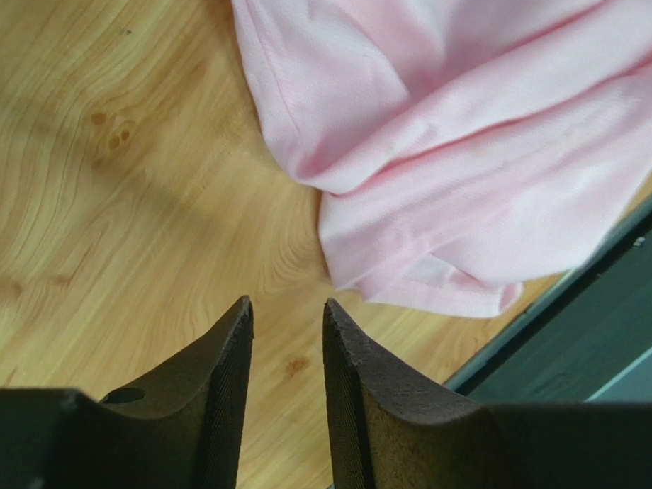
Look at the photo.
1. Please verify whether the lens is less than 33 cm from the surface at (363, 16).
Yes
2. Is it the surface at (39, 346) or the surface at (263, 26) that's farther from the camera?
The surface at (39, 346)
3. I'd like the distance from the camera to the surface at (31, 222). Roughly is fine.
Approx. 18 cm
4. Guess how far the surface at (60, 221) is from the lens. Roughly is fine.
Approx. 19 cm
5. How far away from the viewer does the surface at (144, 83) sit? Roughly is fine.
Approx. 17 cm
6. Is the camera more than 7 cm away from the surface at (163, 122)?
Yes
